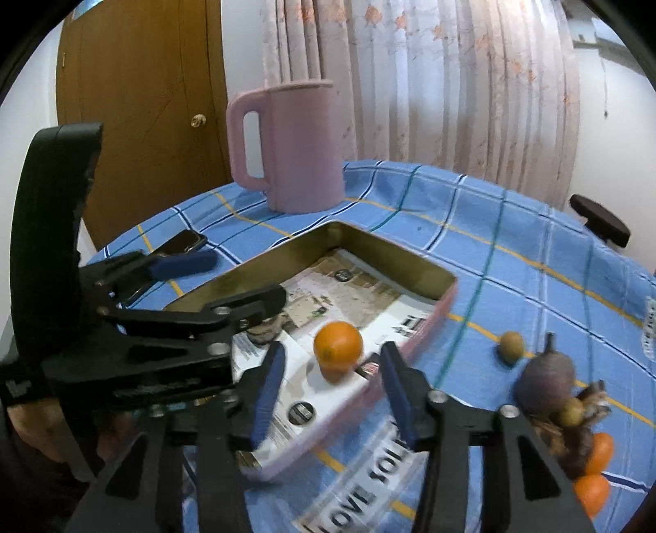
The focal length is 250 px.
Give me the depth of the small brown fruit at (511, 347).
The camera is 0.158 m from the small brown fruit at (511, 347).

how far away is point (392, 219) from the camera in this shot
Looks like 0.355 m.

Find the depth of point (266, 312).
0.143 m from the camera.

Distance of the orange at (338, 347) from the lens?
Looks like 0.150 m.

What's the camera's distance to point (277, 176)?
That's 0.364 m.

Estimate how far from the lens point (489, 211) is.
That's 0.301 m.

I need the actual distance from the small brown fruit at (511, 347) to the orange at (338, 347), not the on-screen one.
roughly 0.139 m

